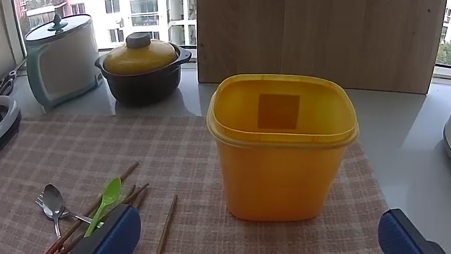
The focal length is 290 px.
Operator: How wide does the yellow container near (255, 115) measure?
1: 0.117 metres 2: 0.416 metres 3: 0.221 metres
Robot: 1
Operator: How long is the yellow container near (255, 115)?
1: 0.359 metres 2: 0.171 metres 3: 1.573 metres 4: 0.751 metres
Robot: 2
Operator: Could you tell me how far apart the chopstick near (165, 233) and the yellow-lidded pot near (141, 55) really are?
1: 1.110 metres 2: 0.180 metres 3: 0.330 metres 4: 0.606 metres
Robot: 3
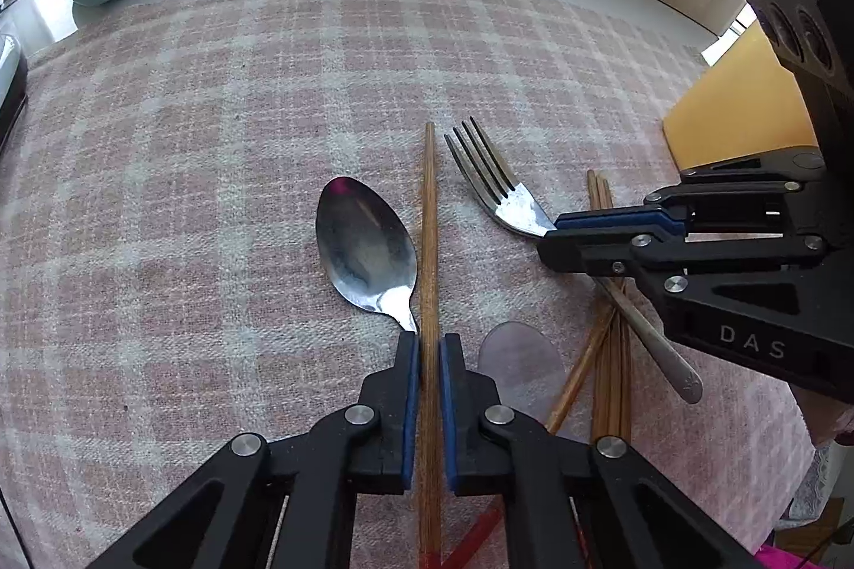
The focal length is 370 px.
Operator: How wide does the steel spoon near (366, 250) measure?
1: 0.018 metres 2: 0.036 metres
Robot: 2
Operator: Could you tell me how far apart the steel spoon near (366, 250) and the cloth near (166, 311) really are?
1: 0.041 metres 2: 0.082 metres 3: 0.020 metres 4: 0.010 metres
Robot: 2
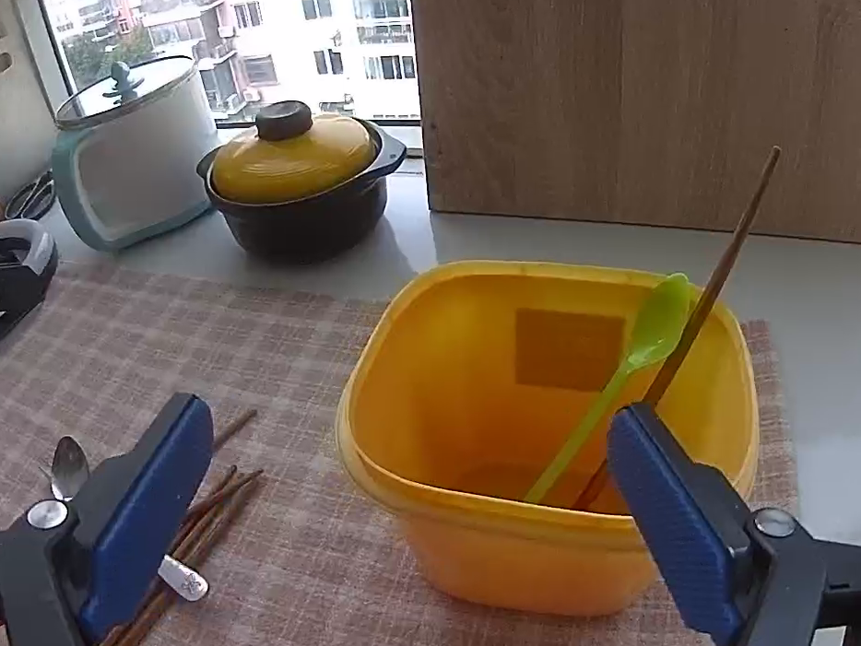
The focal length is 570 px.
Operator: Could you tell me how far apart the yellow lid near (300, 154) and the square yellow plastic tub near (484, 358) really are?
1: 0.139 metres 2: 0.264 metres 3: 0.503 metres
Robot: 2
